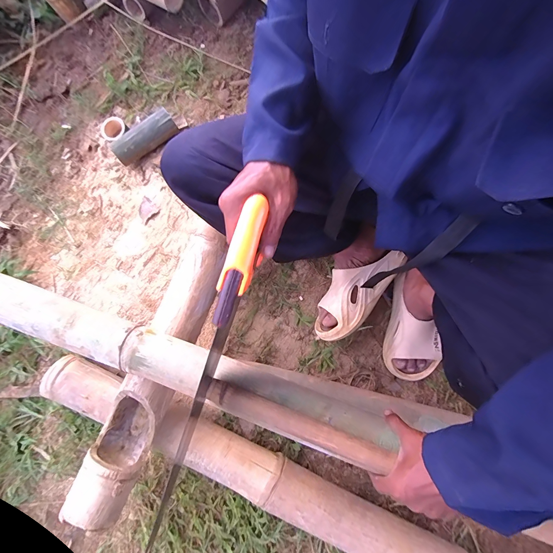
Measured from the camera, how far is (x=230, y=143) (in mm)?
440

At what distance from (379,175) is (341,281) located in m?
0.30

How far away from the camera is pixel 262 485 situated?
50.4 cm

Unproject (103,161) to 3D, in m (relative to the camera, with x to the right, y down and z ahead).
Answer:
(-0.448, -0.298, 0.744)

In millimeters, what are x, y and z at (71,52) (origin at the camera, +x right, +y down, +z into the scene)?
(-573, -625, 799)

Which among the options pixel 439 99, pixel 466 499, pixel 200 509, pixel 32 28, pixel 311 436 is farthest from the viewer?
pixel 32 28

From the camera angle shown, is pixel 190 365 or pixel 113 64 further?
pixel 113 64

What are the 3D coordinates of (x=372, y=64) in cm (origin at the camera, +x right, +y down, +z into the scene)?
(8.1, -17.9, 24.2)

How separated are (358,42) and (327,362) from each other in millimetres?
547

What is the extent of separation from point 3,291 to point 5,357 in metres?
0.35

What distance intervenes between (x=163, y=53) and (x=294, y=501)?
3.566 ft

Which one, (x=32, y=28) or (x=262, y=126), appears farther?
(x=32, y=28)

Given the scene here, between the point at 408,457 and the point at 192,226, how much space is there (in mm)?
607

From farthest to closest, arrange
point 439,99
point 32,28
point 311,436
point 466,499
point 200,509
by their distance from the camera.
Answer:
point 32,28 → point 200,509 → point 311,436 → point 466,499 → point 439,99

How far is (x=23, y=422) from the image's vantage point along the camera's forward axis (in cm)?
64.4

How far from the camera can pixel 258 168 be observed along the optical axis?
1.005 ft

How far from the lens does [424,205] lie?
12.42 inches

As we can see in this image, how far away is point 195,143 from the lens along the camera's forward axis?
44.6 centimetres

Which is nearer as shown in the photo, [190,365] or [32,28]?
[190,365]

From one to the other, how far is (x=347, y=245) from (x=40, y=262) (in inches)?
30.07

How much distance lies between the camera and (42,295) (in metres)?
0.46

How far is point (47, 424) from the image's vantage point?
0.64 m

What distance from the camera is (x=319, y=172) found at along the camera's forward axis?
1.316 feet
